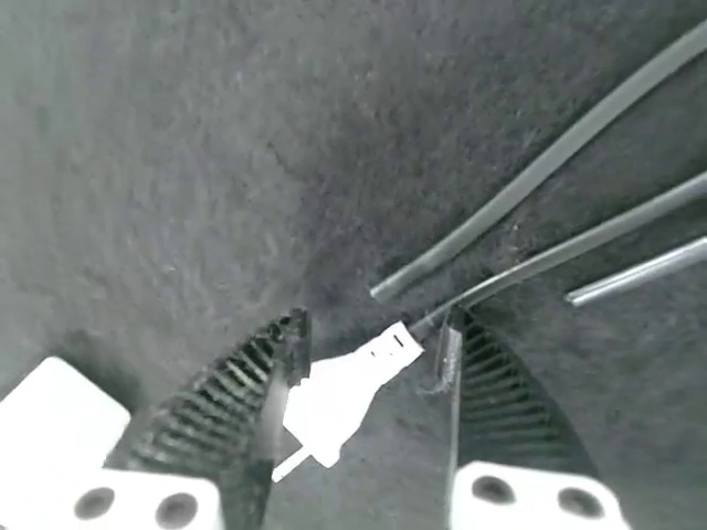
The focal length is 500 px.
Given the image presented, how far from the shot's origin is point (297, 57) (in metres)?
0.103

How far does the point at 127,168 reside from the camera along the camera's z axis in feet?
0.391

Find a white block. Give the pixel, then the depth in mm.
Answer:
(55, 414), 138 mm

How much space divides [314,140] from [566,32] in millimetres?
53

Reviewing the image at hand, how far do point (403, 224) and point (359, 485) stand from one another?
8.3cm

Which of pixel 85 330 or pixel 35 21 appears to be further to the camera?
pixel 85 330

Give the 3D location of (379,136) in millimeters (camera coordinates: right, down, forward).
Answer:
(7, -26, 107)

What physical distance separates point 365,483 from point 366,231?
7.9 cm

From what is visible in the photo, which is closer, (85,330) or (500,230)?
(500,230)

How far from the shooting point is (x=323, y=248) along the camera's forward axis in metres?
0.120

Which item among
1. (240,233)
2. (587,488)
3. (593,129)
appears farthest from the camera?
(240,233)

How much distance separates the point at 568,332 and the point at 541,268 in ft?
0.059

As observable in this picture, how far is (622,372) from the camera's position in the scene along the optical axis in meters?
0.120

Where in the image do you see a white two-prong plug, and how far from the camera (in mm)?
[344, 401], 133 mm

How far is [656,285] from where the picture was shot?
111mm

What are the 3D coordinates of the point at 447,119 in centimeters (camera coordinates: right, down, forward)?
(2.1, -2.9, 10.4)

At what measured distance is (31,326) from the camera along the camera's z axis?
144 mm

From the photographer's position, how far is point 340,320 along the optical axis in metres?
0.127

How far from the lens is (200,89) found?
10.9cm
